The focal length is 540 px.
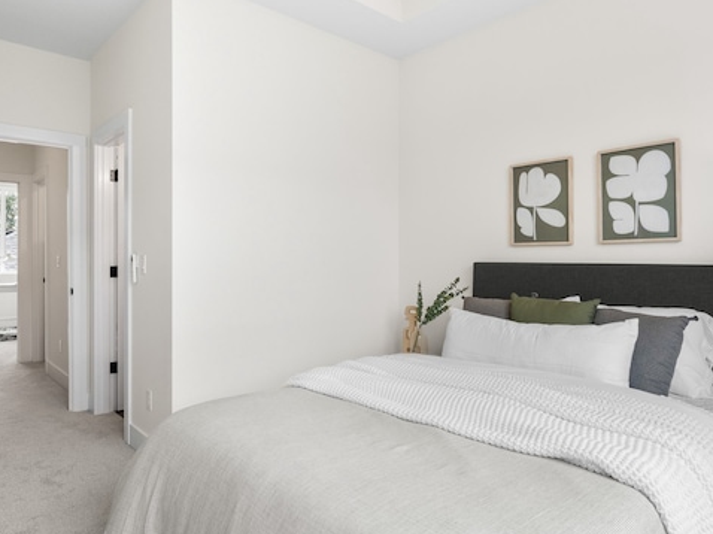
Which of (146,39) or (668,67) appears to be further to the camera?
(146,39)

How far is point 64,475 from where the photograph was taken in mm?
3093

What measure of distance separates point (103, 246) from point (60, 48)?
148cm

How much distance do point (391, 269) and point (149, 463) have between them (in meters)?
2.62

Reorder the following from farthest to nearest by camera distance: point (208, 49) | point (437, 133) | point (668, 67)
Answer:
1. point (437, 133)
2. point (208, 49)
3. point (668, 67)

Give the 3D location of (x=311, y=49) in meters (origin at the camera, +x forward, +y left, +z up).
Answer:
(3.70, 0.30, 1.48)

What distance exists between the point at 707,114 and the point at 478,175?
1.44 m

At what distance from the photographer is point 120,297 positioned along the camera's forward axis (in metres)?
4.36

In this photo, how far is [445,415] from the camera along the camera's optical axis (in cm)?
177

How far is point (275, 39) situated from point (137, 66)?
0.87 meters

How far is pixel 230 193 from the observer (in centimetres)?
330

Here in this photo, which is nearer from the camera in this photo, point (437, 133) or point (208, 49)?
point (208, 49)

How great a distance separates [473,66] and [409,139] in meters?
0.76

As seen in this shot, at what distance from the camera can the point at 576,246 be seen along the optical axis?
10.2ft

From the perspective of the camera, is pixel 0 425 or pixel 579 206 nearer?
pixel 579 206

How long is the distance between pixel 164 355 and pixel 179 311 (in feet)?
0.95

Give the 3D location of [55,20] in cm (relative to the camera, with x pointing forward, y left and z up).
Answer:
(366, 195, 161)

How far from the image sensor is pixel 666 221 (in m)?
2.69

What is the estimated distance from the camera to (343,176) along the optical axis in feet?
12.8

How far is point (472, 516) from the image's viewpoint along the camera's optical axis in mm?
1153

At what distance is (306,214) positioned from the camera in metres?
3.68

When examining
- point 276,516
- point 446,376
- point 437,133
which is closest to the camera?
point 276,516

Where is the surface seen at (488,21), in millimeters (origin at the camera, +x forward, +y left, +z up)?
(3524, -885, 1637)
